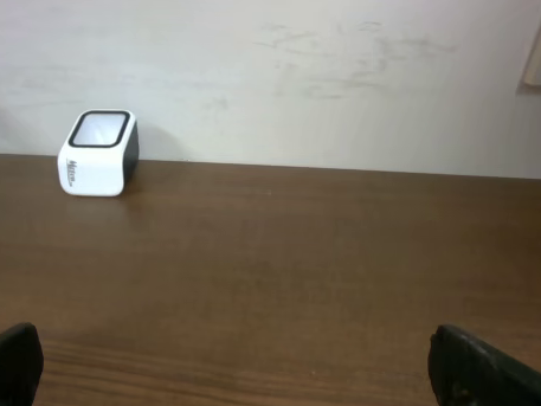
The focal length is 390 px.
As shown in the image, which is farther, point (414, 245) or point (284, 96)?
point (284, 96)

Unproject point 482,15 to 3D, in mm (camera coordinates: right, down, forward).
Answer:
(280, -249, 540)

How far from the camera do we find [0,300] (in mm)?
328

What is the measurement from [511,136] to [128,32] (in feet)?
1.95

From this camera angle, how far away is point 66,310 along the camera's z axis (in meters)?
0.32

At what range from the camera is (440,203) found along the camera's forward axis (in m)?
0.55

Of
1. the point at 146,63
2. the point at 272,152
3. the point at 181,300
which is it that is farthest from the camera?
the point at 272,152

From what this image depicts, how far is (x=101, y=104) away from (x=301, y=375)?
0.52 meters

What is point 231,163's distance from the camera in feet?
2.07

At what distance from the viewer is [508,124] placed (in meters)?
0.61

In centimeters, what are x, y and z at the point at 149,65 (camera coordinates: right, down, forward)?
(-18.4, -20.8, 56.6)

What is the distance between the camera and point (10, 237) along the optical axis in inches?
16.31

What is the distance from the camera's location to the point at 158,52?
0.56m

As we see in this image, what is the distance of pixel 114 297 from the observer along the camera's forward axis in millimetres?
342

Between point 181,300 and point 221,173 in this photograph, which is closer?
point 181,300

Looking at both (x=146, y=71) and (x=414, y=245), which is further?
(x=146, y=71)

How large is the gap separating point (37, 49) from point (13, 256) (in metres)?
0.35

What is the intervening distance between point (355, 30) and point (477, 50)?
17.0 cm

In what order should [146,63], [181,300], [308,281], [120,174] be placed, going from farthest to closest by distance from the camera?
[146,63] → [120,174] → [308,281] → [181,300]

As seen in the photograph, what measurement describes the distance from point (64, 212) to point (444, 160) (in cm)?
56.8

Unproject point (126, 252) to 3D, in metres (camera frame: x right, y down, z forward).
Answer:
(-0.158, 0.054, 0.404)

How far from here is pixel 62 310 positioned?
0.32 metres

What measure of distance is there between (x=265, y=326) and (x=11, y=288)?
245 millimetres
